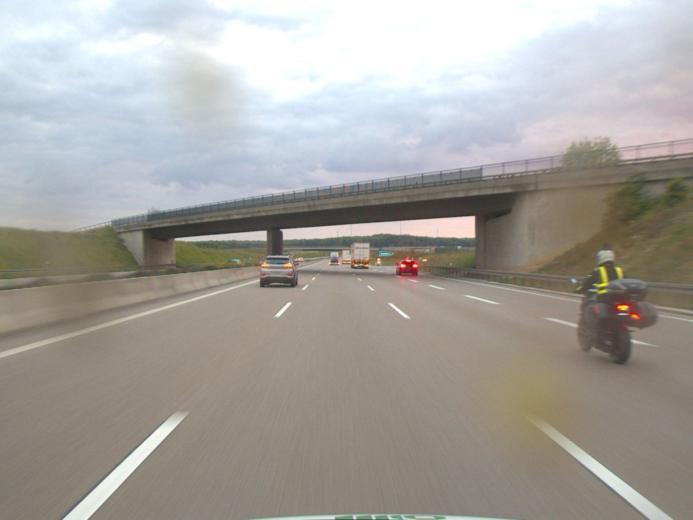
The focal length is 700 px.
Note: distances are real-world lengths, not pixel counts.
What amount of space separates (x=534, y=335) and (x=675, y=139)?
34.8 meters

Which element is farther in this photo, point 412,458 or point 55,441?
point 55,441

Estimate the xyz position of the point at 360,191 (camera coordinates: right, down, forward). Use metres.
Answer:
(1.36, -6.23, 66.49)

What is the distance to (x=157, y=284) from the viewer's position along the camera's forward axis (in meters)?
25.5

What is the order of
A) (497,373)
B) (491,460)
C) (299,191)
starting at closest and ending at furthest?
(491,460)
(497,373)
(299,191)

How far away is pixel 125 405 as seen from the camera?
23.1ft

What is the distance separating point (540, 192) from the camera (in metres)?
51.1

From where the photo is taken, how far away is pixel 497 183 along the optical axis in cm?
5353

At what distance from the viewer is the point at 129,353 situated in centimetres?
1093

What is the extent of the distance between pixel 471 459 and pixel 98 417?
11.5 ft

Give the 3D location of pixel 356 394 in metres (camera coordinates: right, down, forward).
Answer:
(0.11, 1.41, 7.71)

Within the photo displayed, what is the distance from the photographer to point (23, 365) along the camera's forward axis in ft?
31.6

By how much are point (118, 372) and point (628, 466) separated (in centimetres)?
631

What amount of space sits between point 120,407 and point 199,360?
3241 millimetres

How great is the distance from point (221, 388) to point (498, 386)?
3.26 m

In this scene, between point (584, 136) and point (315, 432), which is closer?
point (315, 432)

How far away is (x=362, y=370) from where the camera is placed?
9.38 meters

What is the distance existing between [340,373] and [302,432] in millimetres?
2974

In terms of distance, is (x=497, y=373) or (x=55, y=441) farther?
(x=497, y=373)

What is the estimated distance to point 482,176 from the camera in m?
55.0

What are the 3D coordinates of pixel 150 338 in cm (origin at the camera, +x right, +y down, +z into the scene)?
(-366, 139, 1310)

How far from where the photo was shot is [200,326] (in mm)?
15370

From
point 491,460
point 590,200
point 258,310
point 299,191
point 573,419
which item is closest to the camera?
point 491,460
